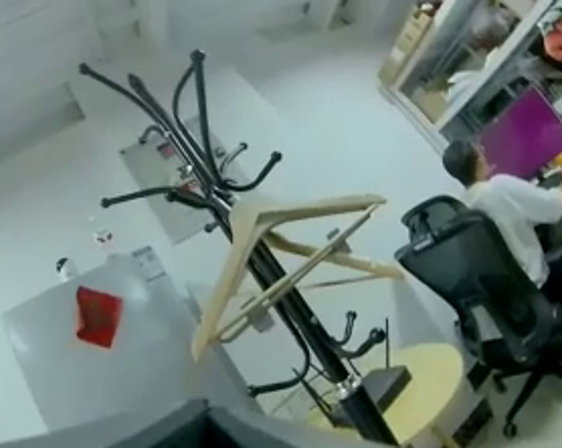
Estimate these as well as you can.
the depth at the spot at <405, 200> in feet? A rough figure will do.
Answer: 6
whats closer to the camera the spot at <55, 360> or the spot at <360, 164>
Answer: spot at <55, 360>
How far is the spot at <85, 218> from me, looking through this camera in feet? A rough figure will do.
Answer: 5
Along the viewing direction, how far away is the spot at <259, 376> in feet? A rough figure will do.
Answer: 4
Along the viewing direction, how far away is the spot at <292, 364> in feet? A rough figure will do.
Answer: 4
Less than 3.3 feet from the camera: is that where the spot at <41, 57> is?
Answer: No.
